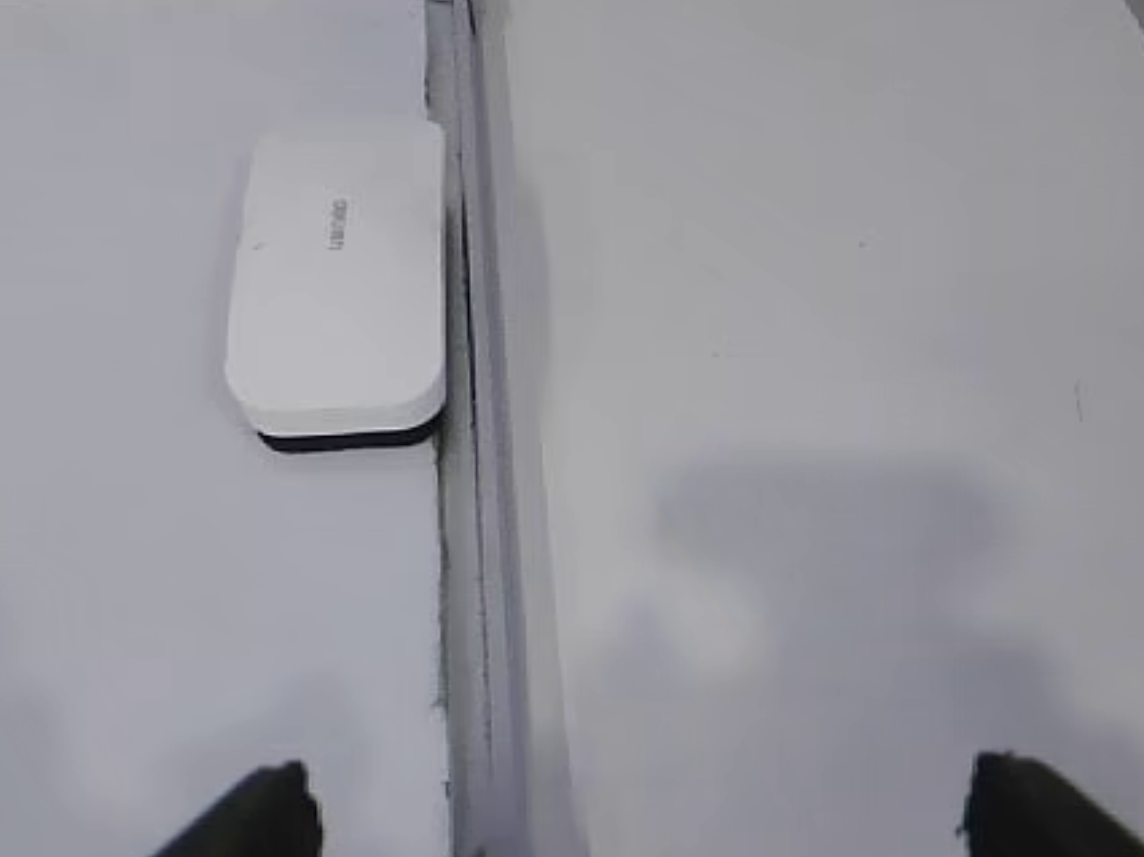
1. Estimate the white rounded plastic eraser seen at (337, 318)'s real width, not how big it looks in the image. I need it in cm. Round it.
6 cm
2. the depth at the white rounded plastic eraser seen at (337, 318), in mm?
386 mm
